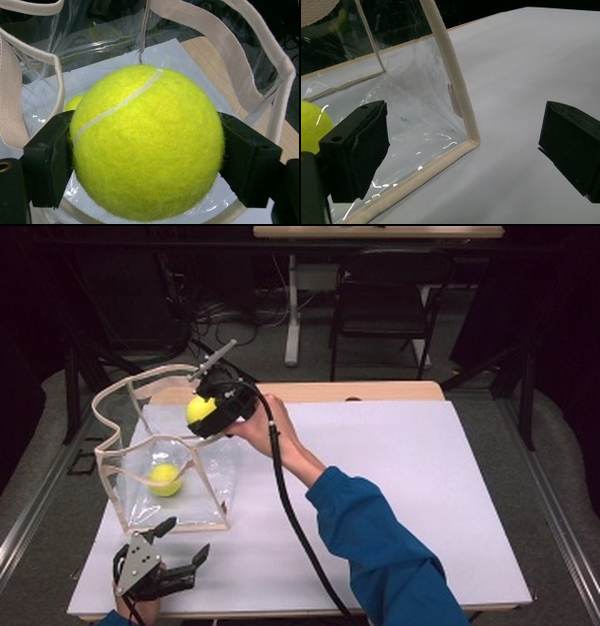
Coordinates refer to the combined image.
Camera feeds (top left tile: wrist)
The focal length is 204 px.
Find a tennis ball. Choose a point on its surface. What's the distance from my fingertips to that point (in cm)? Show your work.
Where the fingertips would meet: pixel (140, 123), depth ≈ 11.2 cm
Tennis ball: pixel (147, 142), depth ≈ 6.6 cm
Forward = object depth - fingertip depth = 6.6 - 11.2 = -4.6 cm
Right of the fingertips ≈ -0.2 cm
Down from the fingertips ≈ 0.3 cm
Straight-line distance = √(forward² + right² + down²) = √((-4.6)² + (-0.2)² + 0.3²) = 4.6 cm
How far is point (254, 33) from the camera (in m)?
0.18
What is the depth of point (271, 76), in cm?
15.9
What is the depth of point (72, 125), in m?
0.08
